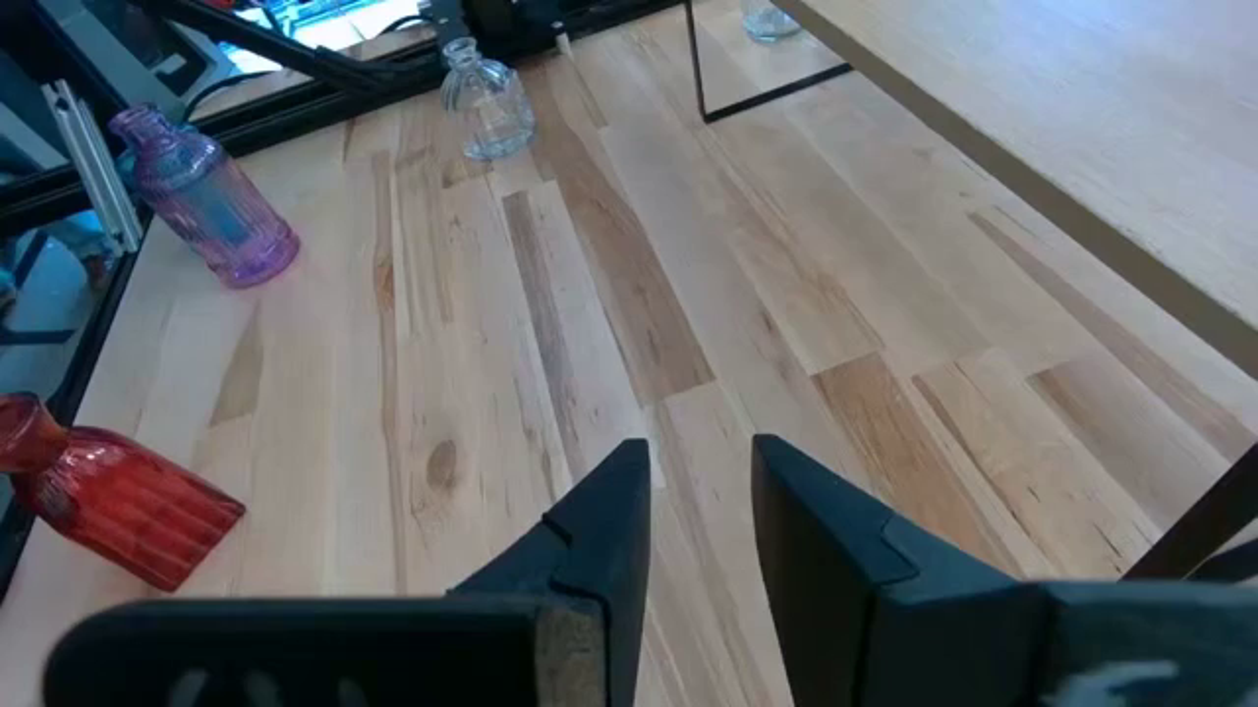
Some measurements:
[request] would the lilac vase at (189, 179) be more than 4.4 cm across
(Y/N)
[reply] Y
[request] Is the lilac vase at (189, 179) or the red vase at (114, 497) the nearer one?
[reply] That would be the red vase.
